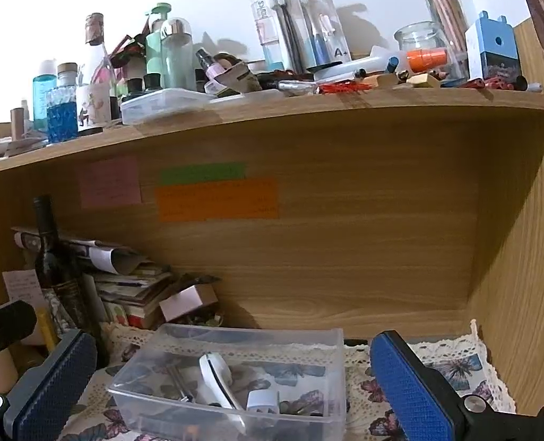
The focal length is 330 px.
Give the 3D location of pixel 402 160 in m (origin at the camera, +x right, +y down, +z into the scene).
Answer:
(0.191, -0.088, 0.446)

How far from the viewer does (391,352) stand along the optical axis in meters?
0.097

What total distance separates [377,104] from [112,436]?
0.446 meters

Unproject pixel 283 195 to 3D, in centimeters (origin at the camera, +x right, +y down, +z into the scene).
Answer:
(1.7, -3.7, 49.5)

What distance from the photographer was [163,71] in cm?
37.6

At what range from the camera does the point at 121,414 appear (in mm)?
301

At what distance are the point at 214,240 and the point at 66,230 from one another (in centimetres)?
33.8

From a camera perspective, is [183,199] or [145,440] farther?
[183,199]

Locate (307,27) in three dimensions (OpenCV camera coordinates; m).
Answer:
(0.056, -0.264, 0.393)

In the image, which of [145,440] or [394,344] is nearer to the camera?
[394,344]

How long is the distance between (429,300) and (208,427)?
0.386 metres

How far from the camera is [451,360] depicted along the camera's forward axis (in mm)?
385

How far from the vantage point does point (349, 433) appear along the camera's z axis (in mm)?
307

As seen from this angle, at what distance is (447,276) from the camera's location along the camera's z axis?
1.530 feet

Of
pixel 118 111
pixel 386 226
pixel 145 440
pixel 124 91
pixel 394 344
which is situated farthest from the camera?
pixel 386 226

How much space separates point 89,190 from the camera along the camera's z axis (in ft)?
1.820

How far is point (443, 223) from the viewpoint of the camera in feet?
1.482

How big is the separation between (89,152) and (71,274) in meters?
0.184

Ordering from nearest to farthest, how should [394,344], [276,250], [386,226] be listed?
[394,344] < [386,226] < [276,250]

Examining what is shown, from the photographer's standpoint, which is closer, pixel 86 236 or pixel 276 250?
pixel 276 250

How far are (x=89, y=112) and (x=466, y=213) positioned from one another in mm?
531

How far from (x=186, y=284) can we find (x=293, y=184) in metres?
0.227

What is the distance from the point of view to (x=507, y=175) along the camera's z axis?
0.326 metres
